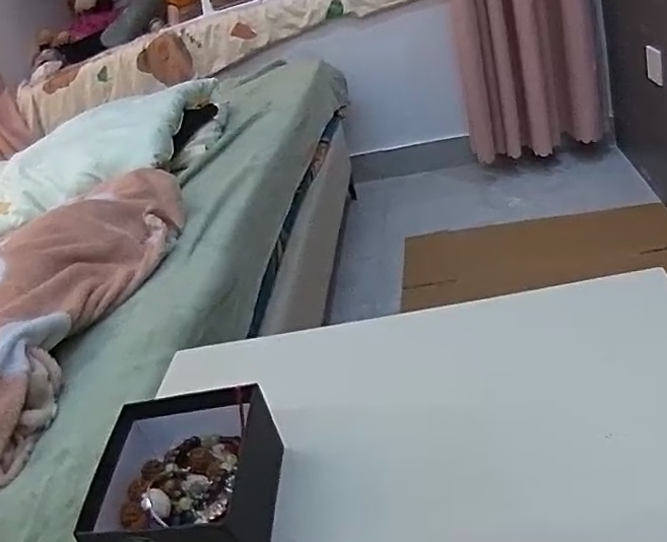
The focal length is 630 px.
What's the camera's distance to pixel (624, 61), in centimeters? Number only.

155.1

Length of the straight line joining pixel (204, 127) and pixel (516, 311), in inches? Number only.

33.6

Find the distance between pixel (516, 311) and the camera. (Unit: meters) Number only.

0.485

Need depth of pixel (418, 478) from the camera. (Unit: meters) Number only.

0.367

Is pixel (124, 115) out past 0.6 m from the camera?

yes

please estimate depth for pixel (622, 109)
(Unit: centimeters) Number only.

167.2

